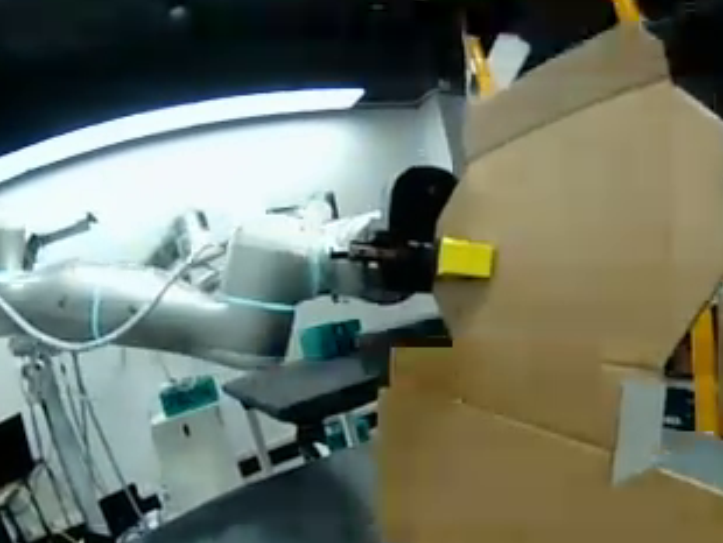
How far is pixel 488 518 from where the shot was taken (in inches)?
11.11

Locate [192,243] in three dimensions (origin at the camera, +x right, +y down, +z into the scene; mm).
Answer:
(-464, -98, 1300)

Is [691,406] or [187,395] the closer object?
[691,406]

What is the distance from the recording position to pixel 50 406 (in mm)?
1483

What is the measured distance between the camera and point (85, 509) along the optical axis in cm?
147.5

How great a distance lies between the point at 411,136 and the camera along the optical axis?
3.939 m

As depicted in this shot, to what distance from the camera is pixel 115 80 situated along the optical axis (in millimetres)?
3028

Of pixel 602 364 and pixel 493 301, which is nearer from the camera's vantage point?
pixel 602 364

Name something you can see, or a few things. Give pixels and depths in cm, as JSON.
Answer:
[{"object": "box", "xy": [567, 353], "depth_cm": 23.5}]

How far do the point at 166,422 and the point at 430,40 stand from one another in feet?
11.008

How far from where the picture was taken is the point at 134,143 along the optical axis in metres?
3.122

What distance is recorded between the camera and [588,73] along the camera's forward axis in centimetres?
23.7

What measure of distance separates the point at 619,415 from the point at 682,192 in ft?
0.341

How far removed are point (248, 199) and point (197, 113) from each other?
72.8 centimetres

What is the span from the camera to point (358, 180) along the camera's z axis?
368.2 cm

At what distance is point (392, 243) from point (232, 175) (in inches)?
124.31

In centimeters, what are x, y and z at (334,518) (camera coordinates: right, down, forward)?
(-4.0, 29.8, 54.4)

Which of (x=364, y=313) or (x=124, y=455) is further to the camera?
(x=364, y=313)
